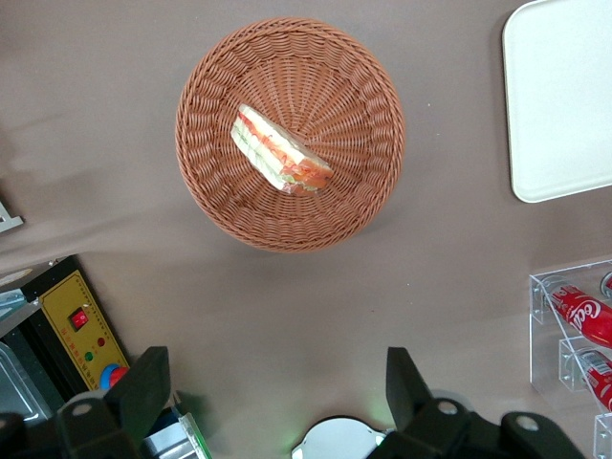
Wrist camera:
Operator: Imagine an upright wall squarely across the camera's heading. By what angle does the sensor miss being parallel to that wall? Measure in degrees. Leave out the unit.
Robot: 72
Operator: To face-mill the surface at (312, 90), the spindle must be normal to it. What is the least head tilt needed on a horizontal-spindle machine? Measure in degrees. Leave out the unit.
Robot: 88
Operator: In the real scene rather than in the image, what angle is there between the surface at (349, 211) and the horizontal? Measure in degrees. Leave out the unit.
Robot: 60
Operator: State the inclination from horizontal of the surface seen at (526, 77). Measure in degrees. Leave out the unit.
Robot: 0
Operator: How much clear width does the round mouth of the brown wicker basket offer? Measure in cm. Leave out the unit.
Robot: 27.4
